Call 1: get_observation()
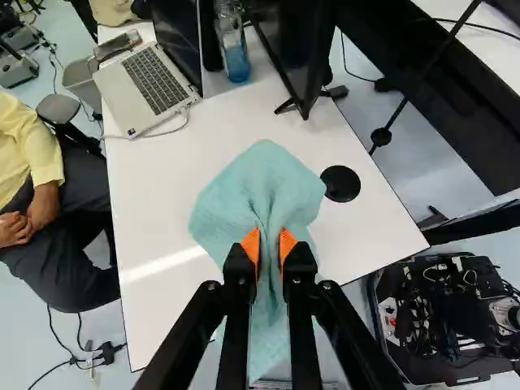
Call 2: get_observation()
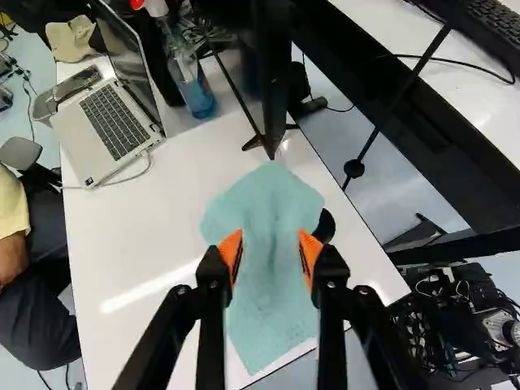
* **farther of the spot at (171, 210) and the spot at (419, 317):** The spot at (419, 317).
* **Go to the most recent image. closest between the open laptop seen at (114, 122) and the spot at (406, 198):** The open laptop seen at (114, 122).
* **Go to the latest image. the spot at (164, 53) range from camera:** 396 mm.
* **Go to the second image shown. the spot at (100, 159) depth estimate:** 479 mm.
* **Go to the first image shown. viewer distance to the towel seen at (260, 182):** 186 mm.
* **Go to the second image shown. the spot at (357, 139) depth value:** 1353 mm.
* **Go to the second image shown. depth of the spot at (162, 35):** 363 mm.
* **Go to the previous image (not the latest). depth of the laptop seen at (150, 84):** 546 mm.
